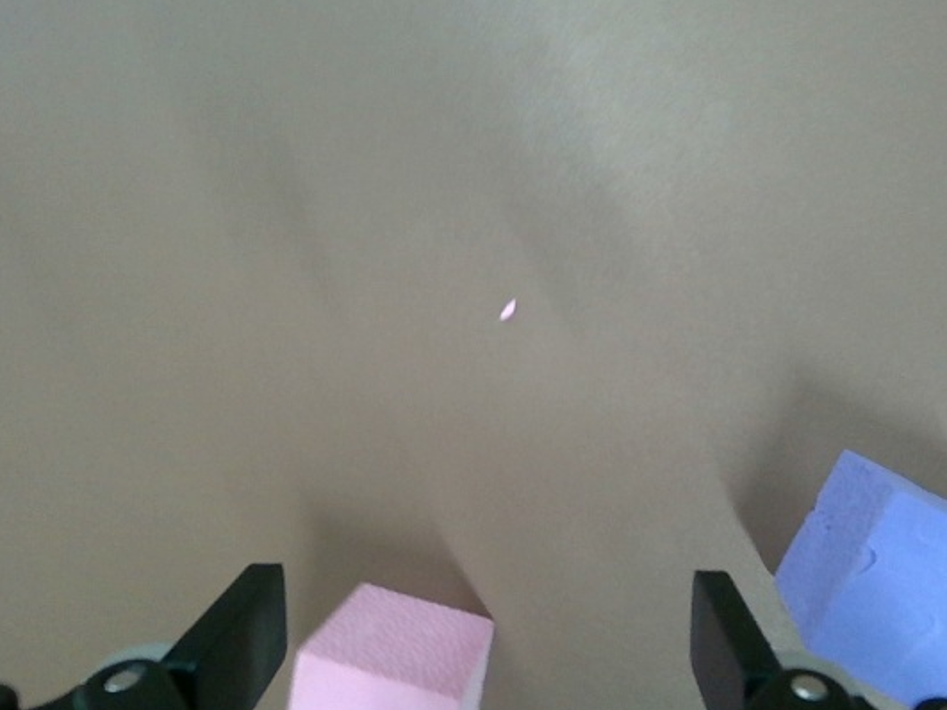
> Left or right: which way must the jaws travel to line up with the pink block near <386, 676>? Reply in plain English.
Relative to my fingers, the pink block near <386, 676> is on my left.
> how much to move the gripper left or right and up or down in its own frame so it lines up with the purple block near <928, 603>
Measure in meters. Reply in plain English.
The alignment correction needed for the purple block near <928, 603> in the end effector's frame is 0.130 meters right and 0.021 meters down.
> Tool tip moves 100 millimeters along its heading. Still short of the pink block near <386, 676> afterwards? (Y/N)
N
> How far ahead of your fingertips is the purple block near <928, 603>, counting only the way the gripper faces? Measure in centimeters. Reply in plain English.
The approach-axis offset between the TCP and the purple block near <928, 603> is 4.3 centimeters.
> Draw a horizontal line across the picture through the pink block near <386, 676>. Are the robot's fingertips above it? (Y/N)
Y.
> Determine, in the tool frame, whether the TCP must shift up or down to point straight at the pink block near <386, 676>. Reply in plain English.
In the gripper frame, pointing straight at the pink block near <386, 676> requires the gripper to move down.
